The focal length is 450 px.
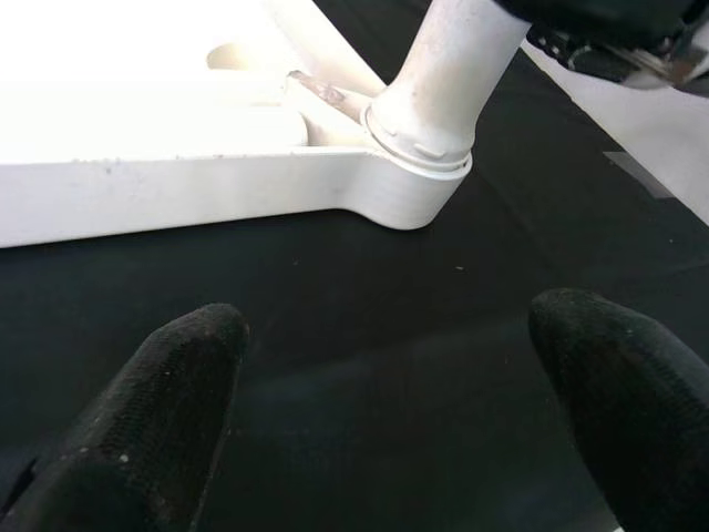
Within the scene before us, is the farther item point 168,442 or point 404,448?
point 404,448

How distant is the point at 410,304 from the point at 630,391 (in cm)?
15.6

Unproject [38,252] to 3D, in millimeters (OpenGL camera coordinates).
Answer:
(-124, 6, -172)

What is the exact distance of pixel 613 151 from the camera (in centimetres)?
43.0

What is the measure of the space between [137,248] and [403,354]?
12.4cm

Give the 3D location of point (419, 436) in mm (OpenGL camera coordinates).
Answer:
(24, -69, -183)

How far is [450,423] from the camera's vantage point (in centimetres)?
19.1

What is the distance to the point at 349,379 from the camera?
188 millimetres

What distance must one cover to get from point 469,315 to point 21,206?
7.72 inches

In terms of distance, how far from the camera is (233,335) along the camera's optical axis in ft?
0.293

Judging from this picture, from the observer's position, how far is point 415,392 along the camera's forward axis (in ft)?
0.639

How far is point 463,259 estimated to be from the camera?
0.844 feet

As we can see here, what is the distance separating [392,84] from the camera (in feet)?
0.690

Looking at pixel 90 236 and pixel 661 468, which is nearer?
pixel 661 468

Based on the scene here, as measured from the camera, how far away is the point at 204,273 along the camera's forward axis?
19.2 cm

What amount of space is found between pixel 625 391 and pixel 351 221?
0.185 metres

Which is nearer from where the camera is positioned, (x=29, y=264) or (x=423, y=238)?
(x=29, y=264)

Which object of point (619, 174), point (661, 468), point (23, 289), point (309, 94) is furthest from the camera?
point (619, 174)

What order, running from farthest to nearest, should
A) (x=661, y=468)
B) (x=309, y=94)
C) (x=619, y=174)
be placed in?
(x=619, y=174) > (x=309, y=94) > (x=661, y=468)

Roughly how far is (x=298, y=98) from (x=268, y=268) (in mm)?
88

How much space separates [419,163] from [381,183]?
2.0cm

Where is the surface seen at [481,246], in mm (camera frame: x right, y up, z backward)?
(72, 12, -270)

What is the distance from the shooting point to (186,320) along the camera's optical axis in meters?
0.086
